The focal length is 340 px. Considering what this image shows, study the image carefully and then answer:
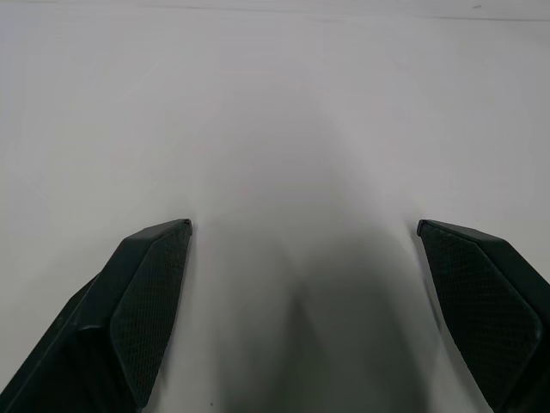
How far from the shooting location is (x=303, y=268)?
10.2 cm

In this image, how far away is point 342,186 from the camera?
12.2 centimetres

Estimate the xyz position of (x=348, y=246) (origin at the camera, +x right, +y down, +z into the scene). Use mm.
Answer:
(23, 12, 107)

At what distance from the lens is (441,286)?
8.6 centimetres

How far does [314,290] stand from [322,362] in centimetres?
1.9

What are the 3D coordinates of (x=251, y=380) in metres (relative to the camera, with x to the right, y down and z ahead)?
(-0.006, 0.042, 0.083)

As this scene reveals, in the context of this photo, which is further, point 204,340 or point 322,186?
point 322,186

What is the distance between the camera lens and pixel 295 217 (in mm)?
114

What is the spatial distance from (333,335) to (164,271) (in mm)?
47

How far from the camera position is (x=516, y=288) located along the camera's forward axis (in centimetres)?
6.1

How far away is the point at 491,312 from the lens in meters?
0.065

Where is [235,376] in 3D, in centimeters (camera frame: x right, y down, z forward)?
(-1.0, 4.2, 8.3)

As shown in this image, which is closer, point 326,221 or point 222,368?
point 222,368

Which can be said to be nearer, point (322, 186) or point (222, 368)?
point (222, 368)

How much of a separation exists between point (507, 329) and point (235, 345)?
0.197 feet

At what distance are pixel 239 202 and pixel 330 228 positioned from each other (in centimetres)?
3.1

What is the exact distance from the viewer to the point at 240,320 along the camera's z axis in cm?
9.1

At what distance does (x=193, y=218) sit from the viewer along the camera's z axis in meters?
0.110

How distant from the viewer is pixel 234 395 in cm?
8.0

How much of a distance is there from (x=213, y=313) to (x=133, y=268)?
1.30 inches

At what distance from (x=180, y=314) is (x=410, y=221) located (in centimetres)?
7.8
